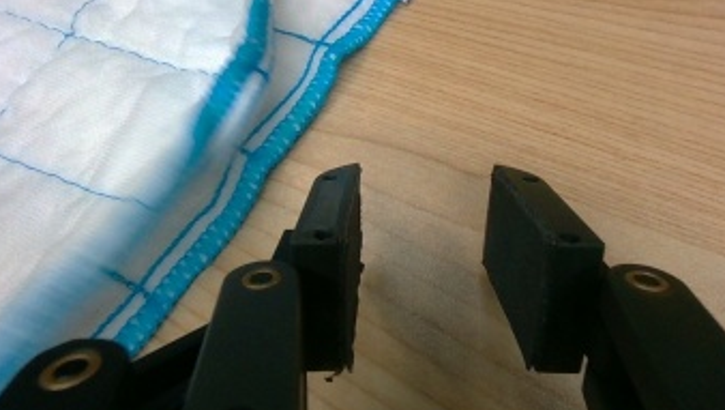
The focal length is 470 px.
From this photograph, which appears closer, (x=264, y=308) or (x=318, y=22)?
(x=264, y=308)

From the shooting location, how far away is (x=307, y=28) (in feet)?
0.520

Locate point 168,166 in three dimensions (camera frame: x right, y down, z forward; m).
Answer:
(-0.052, -0.010, 0.126)

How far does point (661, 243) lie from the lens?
0.110 meters

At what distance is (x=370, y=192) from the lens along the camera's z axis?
0.127 meters

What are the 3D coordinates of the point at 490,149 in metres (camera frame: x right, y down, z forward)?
(0.036, -0.016, 0.129)

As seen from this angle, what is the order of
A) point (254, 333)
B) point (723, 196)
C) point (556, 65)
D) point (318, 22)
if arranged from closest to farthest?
point (254, 333), point (723, 196), point (556, 65), point (318, 22)

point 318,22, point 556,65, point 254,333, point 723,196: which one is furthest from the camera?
point 318,22

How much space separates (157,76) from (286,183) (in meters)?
0.054

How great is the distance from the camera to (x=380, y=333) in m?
0.109

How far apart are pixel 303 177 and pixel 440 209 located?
0.130 feet

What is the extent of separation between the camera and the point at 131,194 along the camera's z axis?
0.125 metres

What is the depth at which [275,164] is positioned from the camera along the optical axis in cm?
13.5

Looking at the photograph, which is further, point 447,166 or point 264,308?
point 447,166

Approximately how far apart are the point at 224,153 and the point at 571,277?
98 mm

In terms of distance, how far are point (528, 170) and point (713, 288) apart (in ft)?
0.163

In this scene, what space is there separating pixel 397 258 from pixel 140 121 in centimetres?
8.3

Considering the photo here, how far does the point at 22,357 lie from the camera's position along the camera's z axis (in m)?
0.113

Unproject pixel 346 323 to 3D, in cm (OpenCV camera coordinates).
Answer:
(-0.3, 2.0, 7.9)

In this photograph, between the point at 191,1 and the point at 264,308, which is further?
the point at 191,1

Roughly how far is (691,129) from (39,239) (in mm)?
179

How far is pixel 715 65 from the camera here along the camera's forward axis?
0.132 meters

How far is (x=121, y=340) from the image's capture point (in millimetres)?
114
